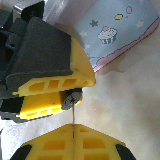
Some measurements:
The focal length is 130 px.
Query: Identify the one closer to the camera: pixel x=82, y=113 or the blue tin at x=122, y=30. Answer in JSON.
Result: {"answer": "blue tin at x=122, y=30"}
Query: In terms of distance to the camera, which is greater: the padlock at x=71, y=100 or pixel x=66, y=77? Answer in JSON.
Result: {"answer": "padlock at x=71, y=100"}
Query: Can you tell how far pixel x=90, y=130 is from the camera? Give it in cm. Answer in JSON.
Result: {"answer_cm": 7.9}
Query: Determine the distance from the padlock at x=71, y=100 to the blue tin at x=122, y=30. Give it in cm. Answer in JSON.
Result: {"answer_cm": 7.7}
